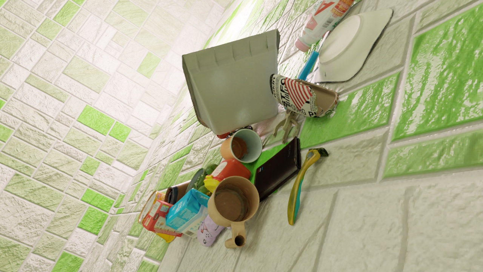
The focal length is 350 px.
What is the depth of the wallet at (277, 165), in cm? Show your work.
Opposite edges: (297, 137), (259, 200)
Physical span ≈ 14.2 cm
Span in pixels = √((297 − 259)² + (200 − 137)²) = 74 px
Depth = focal length × physical span ÷ span in pixels = 350 × 14.2 ÷ 74 = 67.2 cm
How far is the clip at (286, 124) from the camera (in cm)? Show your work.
Opposite edges: (291, 110), (274, 137)
Physical span ≈ 6.6 cm
Span in pixels = √((291 − 274)² + (137 − 110)²) = 32 px
Depth = focal length × physical span ÷ span in pixels = 350 × 6.6 ÷ 32 = 72.2 cm
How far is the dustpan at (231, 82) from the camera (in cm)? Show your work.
Opposite edges: (182, 66), (280, 38)
Physical span ≈ 24.6 cm
Span in pixels = √((280 − 182)² + (66 − 38)²) = 102 px
Depth = focal length × physical span ÷ span in pixels = 350 × 24.6 ÷ 102 = 84.4 cm
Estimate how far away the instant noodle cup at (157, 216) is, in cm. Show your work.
Opposite edges: (142, 209), (181, 234)
Physical span ≈ 14.3 cm
Span in pixels = √((181 − 142)² + (234 − 209)²) = 46 px
Depth = focal length × physical span ÷ span in pixels = 350 × 14.3 ÷ 46 = 108.8 cm
